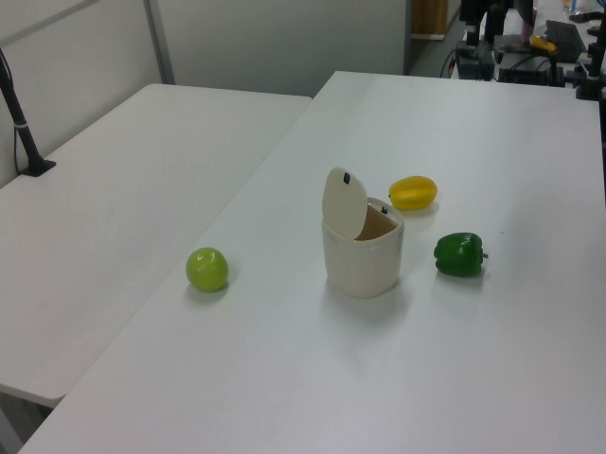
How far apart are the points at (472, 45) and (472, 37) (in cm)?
1.8
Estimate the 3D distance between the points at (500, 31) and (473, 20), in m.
0.122
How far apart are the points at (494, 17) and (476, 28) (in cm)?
9.4
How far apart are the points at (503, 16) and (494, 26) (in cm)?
2.4
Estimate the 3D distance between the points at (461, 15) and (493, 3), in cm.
7.6
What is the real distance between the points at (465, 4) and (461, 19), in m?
0.025
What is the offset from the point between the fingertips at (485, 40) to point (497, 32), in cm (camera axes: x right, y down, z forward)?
3.1, -2.2, 2.3
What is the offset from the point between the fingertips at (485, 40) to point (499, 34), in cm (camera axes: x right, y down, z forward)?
3.4, -1.8, 2.2
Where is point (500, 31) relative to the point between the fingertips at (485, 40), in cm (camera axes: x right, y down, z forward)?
3.4, -2.2, 1.9
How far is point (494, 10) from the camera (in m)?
1.079
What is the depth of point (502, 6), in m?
1.055
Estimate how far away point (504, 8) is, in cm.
106.0
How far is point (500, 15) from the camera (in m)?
1.076
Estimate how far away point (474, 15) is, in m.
0.994
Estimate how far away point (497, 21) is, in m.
1.084
